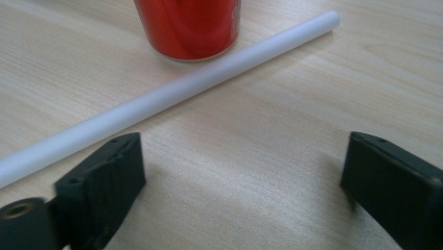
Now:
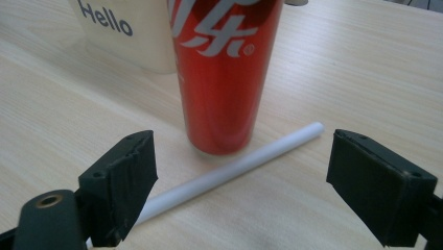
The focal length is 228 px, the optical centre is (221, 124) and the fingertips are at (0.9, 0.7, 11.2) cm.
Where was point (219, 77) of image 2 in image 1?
out of view
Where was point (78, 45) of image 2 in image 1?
out of view
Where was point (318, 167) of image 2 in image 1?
[331, 69]
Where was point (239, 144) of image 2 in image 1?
[219, 44]
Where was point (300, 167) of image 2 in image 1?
[306, 70]
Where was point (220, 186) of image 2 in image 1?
[194, 99]
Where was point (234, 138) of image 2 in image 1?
[211, 37]
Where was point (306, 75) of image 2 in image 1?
out of view
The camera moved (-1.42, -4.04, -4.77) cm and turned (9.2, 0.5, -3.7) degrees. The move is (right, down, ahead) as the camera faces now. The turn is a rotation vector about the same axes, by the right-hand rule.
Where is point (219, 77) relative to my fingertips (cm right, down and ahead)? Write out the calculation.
Same point in image 1: out of view, so can't triangulate
Depth by eye ~ 11.7 cm
Right of the camera = (x - centre x) * depth / focal length = (219 - 221) * 11.7 / 228 = -0.1 cm
Down from the camera = (y - centre y) * depth / focal length = (77 - 124) * 11.7 / 228 = -2.4 cm
Offset = (right, down, depth) - fingertips = (-0.1, -2.4, 11.7) - (0.9, 0.7, 11.2) = (-1.0, -3.1, 0.5) cm
Between the fingers? no
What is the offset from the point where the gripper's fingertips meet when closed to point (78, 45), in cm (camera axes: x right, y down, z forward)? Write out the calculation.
Same point in image 1: out of view, so can't triangulate
Depth by eye ~ 26.8 cm
Right of the camera ~ -16.9 cm
Down from the camera ~ -9.5 cm
Offset = (right, down, depth) - fingertips = (-16.9, -9.5, 26.8) - (0.9, 0.7, 11.2) = (-17.8, -10.2, 15.6) cm
Between the fingers? no
